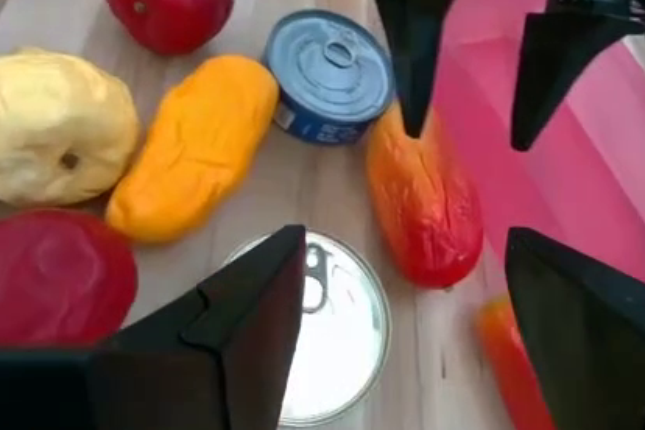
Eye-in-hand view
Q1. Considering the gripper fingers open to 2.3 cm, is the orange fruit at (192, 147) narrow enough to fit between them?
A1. no

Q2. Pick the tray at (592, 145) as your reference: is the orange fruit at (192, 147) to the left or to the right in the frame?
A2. left

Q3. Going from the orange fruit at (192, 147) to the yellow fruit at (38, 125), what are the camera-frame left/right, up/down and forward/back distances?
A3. left: 4.7 cm, up: 0.7 cm, back: 4.0 cm

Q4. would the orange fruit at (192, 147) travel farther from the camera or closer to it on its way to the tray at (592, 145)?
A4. farther

